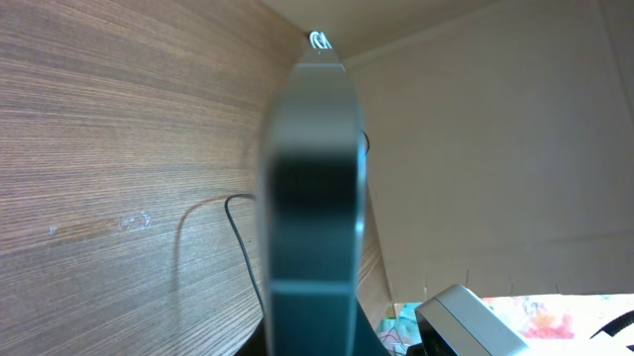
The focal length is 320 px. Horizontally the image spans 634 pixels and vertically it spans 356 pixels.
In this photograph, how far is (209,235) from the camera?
1.325 feet

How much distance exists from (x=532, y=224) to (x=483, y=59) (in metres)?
0.442

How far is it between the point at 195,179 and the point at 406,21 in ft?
2.417

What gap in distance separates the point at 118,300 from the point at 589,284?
0.986 metres

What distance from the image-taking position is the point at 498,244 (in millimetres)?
853

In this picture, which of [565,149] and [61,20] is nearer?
[61,20]

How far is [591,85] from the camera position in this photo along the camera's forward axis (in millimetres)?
733

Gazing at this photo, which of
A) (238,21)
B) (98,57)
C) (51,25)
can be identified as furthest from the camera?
(238,21)

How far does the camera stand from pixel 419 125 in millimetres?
911

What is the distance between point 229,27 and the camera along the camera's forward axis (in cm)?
53.0

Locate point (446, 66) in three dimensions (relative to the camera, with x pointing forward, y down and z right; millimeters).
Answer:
(864, -305, 347)

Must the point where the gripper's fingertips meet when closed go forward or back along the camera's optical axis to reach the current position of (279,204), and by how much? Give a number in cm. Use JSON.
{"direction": "back", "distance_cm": 4.3}

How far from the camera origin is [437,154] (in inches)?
35.31

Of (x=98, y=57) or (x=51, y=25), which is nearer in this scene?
(x=51, y=25)

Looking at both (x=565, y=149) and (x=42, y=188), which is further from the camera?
(x=565, y=149)

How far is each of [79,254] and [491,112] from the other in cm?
89.1

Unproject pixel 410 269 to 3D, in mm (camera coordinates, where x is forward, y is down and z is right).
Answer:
(963, 272, 279)

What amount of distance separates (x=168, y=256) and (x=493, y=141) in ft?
2.649

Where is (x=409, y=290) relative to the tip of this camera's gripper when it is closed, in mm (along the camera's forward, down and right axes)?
(876, 304, 279)

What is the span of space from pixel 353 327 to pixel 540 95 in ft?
3.034

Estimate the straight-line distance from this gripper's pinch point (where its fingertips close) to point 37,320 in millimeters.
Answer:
265

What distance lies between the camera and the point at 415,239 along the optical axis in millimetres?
949

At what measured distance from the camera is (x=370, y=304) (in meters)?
0.833

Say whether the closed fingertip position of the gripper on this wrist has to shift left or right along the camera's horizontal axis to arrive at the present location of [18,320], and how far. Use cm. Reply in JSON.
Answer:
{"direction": "left", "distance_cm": 21.6}

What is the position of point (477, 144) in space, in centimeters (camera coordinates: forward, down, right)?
(84.8, -9.1, 42.5)

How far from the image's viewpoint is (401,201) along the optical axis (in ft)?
3.135

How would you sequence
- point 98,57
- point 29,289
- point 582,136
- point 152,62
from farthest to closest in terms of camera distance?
1. point 582,136
2. point 152,62
3. point 98,57
4. point 29,289
